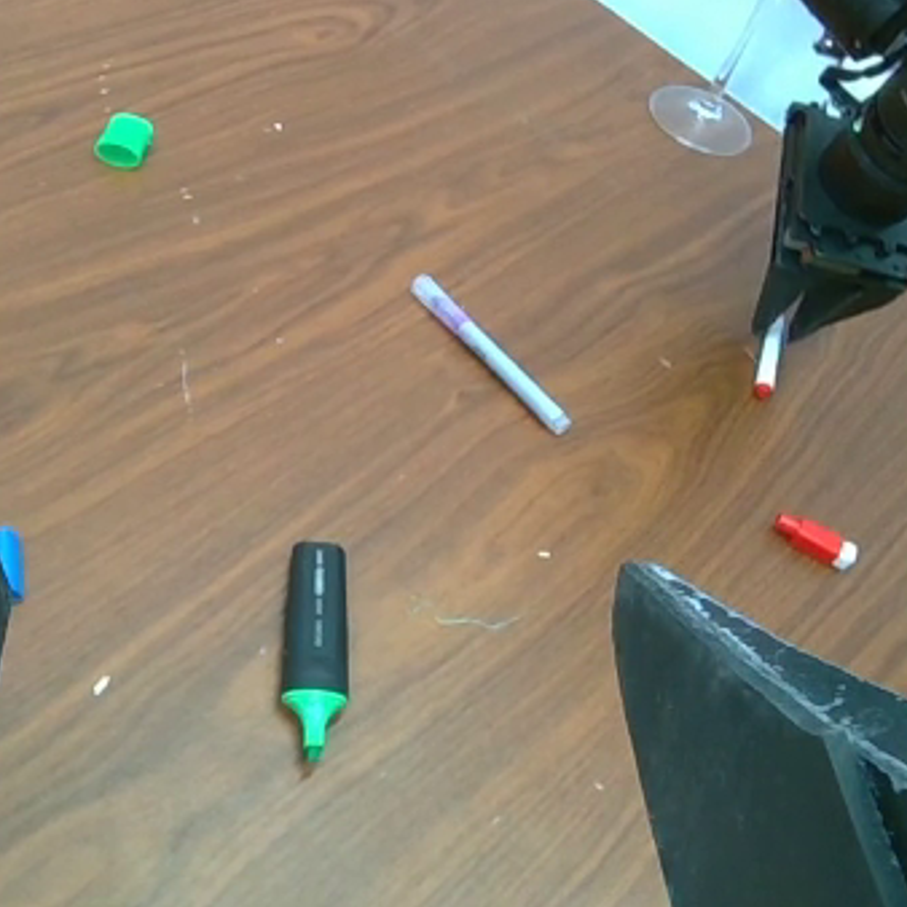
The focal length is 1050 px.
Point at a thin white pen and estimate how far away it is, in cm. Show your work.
Location: (428, 288)
Edges: (415, 279), (565, 429)
Apparent span = √((565 − 415)² + (429 − 279)²) = 212 px
True span ≈ 12.1 cm
Depth = focal length × true span / apparent span = 1050 × 12.1 / 212 = 59.9 cm
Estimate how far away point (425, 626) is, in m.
0.465
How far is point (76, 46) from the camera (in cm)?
67.3
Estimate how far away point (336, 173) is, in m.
0.648
